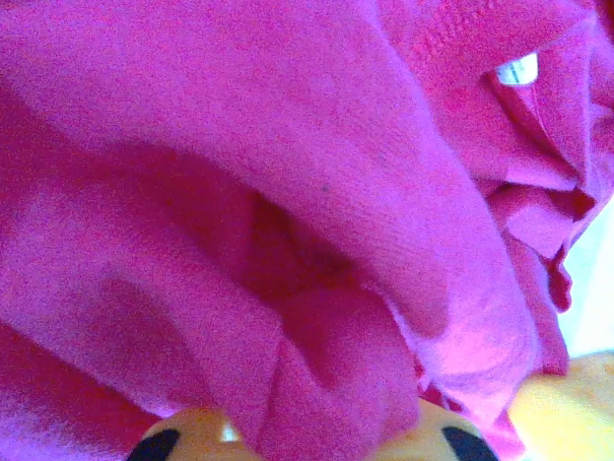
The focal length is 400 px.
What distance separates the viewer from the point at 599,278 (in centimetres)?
33.5

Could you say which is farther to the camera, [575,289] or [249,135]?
[575,289]

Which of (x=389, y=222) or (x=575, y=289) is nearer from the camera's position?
(x=389, y=222)

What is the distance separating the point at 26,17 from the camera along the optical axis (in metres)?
0.074

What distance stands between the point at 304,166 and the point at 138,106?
3.4 cm

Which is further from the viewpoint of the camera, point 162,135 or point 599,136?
point 599,136

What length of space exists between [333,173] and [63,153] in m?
0.057

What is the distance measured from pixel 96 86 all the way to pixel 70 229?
0.095 ft

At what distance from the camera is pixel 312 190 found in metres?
0.082

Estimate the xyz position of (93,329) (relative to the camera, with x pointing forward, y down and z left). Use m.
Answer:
(0.086, 0.022, 0.046)

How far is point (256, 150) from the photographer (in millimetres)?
80

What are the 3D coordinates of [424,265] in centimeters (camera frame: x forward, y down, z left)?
(9.2, 0.8, -2.7)

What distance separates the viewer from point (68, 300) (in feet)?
0.270

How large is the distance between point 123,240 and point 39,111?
0.031 meters

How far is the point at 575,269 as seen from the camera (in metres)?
0.300

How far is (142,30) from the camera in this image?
0.250ft

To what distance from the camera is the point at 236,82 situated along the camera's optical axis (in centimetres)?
8.0
